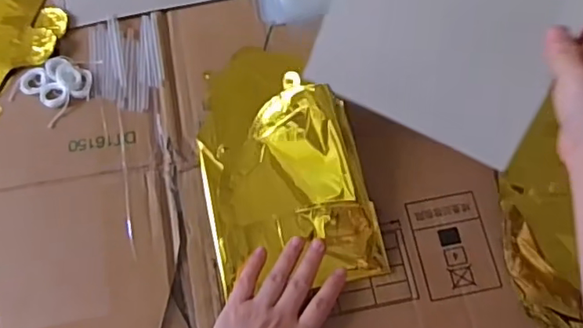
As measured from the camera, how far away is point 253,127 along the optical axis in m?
0.538

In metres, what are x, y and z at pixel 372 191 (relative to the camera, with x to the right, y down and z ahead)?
(0.076, 0.025, 0.534)

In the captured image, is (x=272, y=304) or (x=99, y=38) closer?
(x=272, y=304)

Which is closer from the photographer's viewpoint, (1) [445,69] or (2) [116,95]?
(1) [445,69]

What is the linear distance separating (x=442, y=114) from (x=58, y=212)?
36.2cm

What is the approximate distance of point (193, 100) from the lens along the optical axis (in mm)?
567

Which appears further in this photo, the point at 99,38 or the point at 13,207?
the point at 99,38

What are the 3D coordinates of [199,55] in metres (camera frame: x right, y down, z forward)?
(-0.095, -0.112, 0.583)

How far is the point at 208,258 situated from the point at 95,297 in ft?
0.346

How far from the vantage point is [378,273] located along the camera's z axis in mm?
508

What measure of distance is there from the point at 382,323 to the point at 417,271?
0.057 m

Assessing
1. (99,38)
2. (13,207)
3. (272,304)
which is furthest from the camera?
(99,38)

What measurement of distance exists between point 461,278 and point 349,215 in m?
0.115

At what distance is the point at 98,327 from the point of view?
19.53 inches

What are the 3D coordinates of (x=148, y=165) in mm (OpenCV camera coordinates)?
(-138, 1, 545)

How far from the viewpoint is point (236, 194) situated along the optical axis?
52.6 centimetres

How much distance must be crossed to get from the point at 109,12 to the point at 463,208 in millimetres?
417

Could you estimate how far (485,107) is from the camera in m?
0.475

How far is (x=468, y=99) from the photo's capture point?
1.581 ft

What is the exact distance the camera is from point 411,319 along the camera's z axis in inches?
19.58

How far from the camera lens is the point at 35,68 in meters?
0.574

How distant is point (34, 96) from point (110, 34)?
100 millimetres

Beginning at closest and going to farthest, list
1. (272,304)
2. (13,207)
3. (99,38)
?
(272,304) → (13,207) → (99,38)
